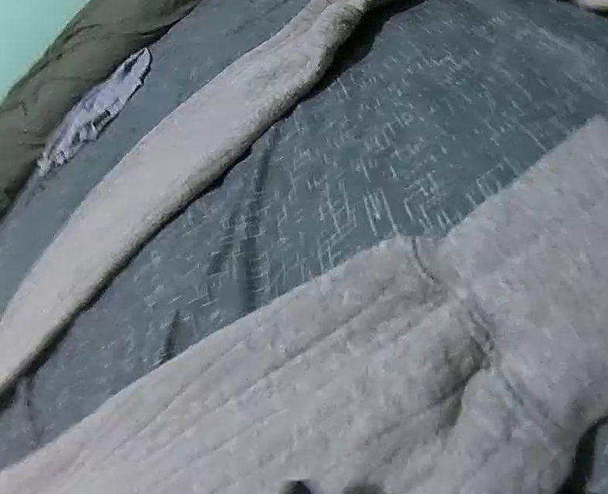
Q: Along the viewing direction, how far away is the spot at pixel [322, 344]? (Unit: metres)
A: 0.167
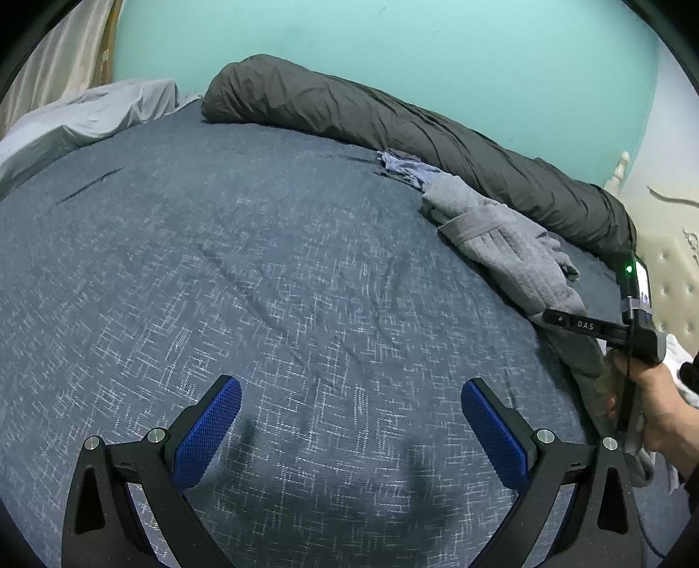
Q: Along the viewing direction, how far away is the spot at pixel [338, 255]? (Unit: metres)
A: 0.301
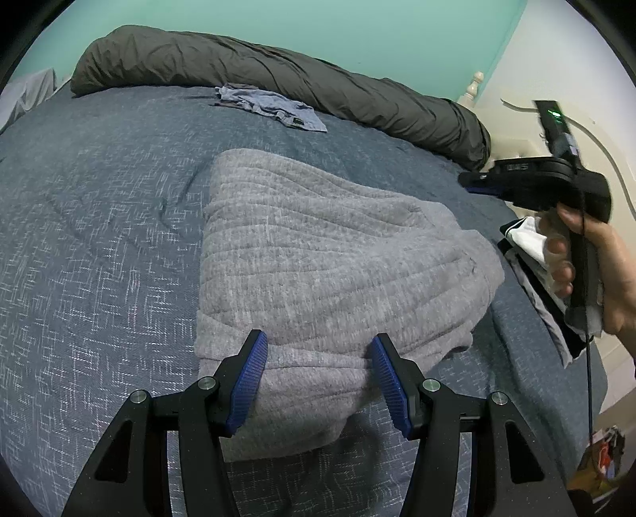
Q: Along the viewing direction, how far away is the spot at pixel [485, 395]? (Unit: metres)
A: 0.210
